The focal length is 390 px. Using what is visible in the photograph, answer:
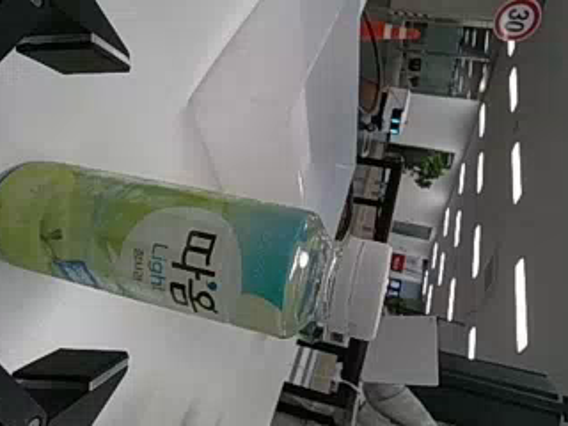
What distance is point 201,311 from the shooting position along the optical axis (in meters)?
0.172

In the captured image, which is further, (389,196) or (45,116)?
(389,196)

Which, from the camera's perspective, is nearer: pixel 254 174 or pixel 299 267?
pixel 299 267

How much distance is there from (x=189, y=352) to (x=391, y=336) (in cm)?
112.3

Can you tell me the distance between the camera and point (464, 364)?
186.3 centimetres

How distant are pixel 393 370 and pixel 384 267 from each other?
121.5cm

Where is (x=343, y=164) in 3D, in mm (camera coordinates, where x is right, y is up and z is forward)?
(108, 88, 686)

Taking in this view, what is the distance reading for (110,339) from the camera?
0.283m

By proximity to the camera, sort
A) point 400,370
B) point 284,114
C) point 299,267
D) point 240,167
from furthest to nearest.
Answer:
point 400,370, point 240,167, point 284,114, point 299,267

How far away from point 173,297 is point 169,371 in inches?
9.40

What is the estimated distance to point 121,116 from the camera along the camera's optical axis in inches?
9.93

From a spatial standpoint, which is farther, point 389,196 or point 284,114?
point 389,196

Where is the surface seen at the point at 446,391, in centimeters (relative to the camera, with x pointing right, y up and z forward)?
(77.6, -85.5, 177.2)

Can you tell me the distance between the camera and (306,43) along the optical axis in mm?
352

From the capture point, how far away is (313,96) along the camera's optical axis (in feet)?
1.946

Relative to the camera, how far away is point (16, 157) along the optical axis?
19.3 cm

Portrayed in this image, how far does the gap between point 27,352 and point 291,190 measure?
22.4 centimetres

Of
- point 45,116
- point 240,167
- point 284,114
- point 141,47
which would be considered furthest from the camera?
point 240,167

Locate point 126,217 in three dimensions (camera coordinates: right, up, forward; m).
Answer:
(-0.067, -0.002, 0.171)

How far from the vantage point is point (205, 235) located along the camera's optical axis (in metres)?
0.162

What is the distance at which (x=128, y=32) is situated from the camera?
0.799 ft

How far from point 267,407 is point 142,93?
683mm

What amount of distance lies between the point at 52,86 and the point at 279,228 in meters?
0.142
